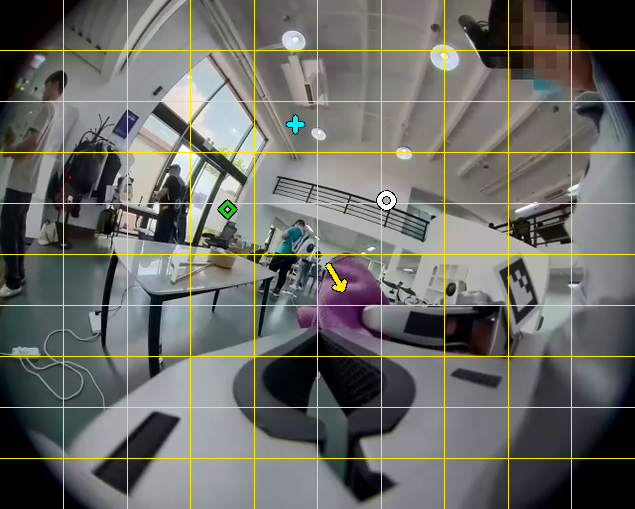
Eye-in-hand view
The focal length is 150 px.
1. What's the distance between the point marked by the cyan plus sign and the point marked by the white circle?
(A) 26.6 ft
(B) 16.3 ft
B
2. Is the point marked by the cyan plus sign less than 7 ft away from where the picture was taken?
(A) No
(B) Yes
A
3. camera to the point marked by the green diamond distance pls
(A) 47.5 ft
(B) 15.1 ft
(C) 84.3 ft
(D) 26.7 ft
B
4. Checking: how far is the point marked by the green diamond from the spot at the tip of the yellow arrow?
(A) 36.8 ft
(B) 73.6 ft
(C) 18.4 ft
C
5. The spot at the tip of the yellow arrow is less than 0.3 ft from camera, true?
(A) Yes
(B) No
B
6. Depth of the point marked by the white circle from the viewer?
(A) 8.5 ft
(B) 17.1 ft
B
